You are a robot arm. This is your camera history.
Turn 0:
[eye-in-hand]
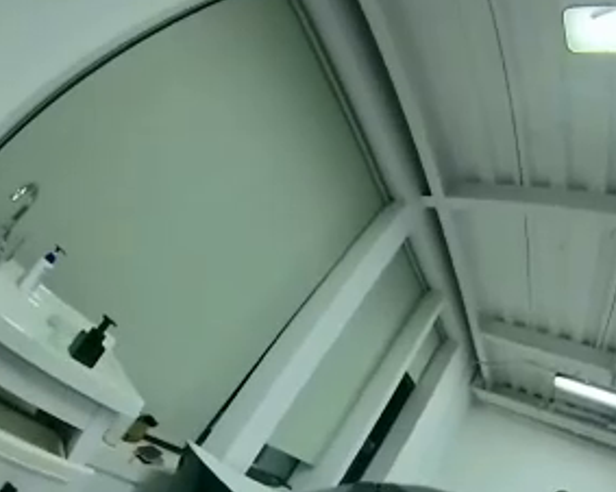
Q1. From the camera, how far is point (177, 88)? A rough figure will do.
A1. Around 1.4 m.

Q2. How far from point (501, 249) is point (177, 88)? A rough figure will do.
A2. Around 2.3 m.

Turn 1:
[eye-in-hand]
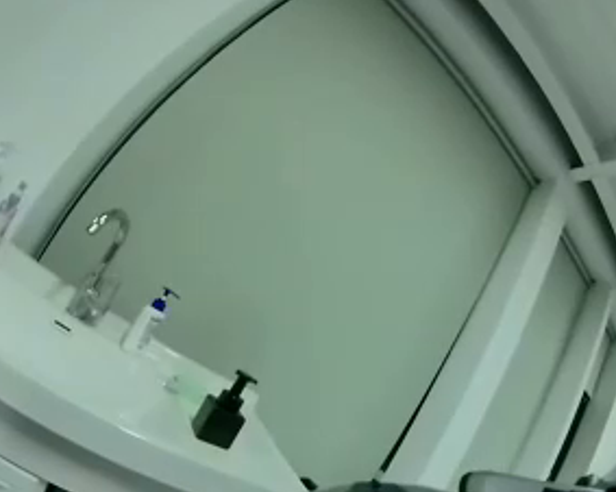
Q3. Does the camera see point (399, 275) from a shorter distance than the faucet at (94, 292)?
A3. no

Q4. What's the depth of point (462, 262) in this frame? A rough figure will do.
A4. Roughly 1.4 m from the viewpoint.

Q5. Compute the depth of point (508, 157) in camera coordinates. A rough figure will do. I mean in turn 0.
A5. 1.8 m or so.

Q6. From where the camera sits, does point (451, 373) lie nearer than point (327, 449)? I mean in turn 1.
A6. no

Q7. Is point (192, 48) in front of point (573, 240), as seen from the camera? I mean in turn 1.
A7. yes

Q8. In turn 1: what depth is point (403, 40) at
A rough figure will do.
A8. Roughly 1.4 m from the viewpoint.

